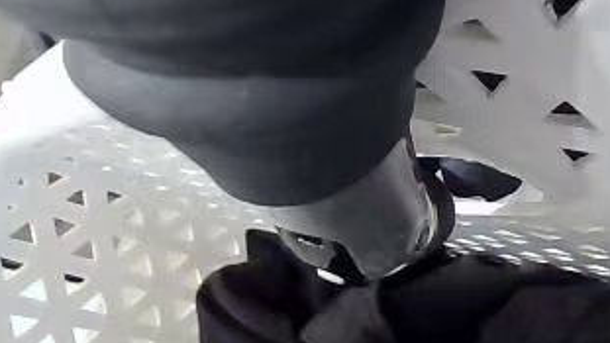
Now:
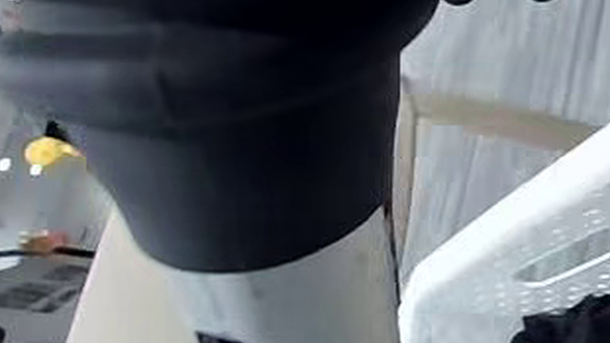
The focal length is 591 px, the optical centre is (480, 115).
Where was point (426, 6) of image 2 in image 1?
on the gripper
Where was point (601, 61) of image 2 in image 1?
hidden
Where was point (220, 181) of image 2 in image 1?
on the gripper
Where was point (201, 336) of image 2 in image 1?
on the gripper
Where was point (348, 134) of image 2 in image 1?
on the gripper
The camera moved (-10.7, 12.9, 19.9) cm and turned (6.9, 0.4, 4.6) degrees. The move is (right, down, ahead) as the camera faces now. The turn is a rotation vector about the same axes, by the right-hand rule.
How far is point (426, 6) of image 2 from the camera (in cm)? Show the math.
Match in image 1: it moves with the camera, so can't triangulate
Depth ≈ 6.5 cm
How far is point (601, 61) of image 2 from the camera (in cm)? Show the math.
Match in image 1: hidden, so can't triangulate
Depth ≈ 123.2 cm
